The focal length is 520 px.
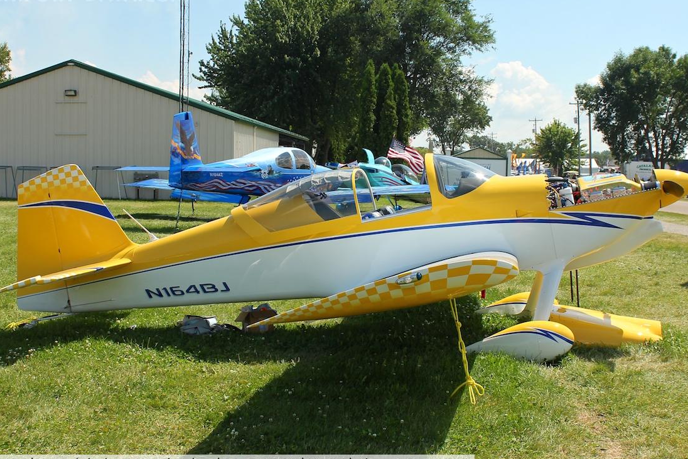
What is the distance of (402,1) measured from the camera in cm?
4313

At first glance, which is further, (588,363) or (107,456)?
(588,363)

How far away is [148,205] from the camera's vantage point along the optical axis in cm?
2063

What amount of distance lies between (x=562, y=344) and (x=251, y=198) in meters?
13.0

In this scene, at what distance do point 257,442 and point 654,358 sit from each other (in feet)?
12.9

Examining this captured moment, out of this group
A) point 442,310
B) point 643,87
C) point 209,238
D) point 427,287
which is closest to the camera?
point 427,287

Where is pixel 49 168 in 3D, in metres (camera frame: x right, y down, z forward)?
(-13.56, -2.81, 23.96)

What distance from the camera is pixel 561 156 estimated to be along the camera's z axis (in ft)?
191

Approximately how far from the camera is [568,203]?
5.09 meters

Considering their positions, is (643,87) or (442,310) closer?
(442,310)

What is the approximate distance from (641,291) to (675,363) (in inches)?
130

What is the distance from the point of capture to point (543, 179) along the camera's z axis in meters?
5.06

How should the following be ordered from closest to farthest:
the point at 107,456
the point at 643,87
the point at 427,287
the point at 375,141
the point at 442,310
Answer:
the point at 107,456
the point at 427,287
the point at 442,310
the point at 375,141
the point at 643,87

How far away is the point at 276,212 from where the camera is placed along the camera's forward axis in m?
5.10

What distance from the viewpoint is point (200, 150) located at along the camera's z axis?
2457 centimetres

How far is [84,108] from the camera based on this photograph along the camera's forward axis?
24479mm

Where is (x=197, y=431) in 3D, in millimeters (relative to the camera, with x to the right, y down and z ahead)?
(-1064, 1461, 3794)

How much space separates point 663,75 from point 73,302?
63149mm

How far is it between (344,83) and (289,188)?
35.7 metres

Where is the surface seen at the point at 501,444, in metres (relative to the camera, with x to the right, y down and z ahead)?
(1.10, 1.50, 3.64)

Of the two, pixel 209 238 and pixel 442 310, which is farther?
pixel 442 310

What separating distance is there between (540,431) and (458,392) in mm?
724

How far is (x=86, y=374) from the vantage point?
456cm
